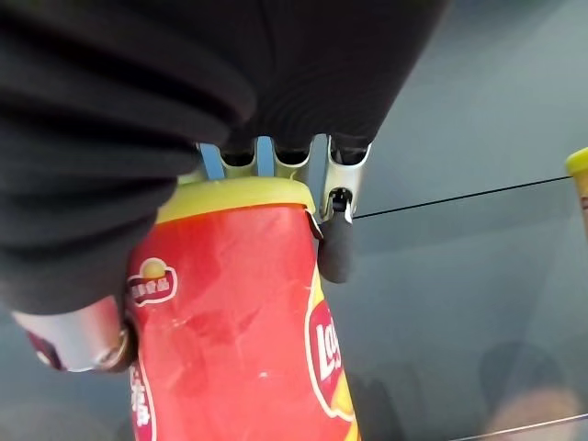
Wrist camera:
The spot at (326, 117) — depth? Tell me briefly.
3.1 inches from the camera.
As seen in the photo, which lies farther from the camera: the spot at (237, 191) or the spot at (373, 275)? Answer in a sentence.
It would be the spot at (373, 275).
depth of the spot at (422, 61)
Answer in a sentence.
It's about 9.7 inches away.
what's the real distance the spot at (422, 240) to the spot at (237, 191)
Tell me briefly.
8.5 inches or so.
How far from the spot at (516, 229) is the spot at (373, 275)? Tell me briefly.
Roughly 4.9 inches in a straight line.
